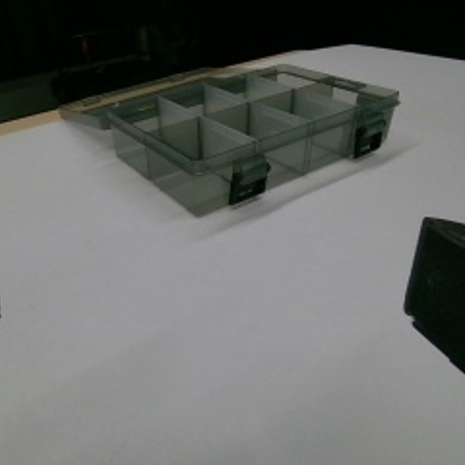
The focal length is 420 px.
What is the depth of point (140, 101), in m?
0.356
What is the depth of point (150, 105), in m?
0.361
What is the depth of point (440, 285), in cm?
7.3
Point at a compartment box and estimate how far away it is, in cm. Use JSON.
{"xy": [221, 130], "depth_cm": 29.7}
